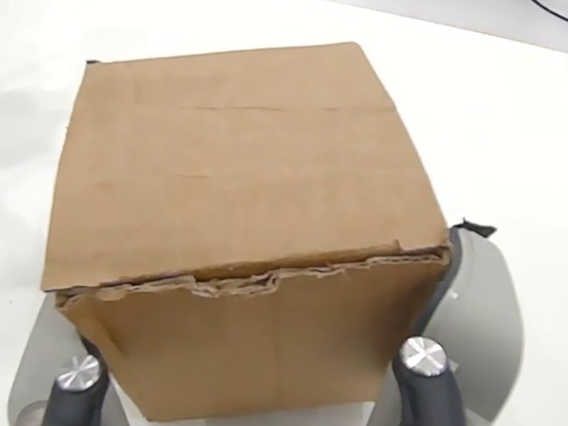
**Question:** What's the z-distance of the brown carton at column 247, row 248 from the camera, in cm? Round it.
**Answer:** 9 centimeters.

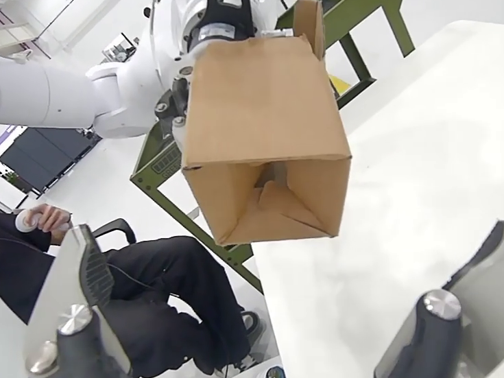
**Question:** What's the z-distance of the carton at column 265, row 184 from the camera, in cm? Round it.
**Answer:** 22 centimeters.

